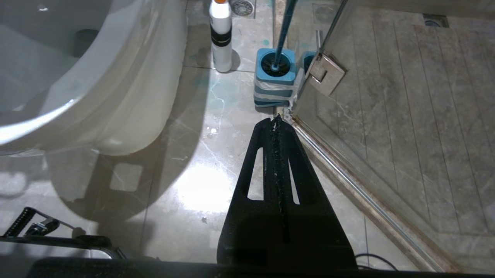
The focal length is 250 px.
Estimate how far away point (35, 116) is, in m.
0.315
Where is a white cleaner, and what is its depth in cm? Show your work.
Location: (221, 36)
Opposite edges: (211, 36), (232, 35)
Span in the image = √((232 - 211)² + (36 - 35)²) = 21 px
Physical span ≈ 5.6 cm
Depth = focal length × physical span / span in the image = 250 × 5.6 / 21 = 66.7 cm
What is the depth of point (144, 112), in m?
0.618
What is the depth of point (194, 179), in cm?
69.7
